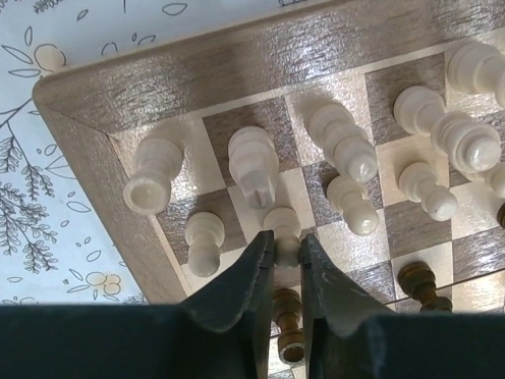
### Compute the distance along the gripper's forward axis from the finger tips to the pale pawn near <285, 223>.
0.5 in

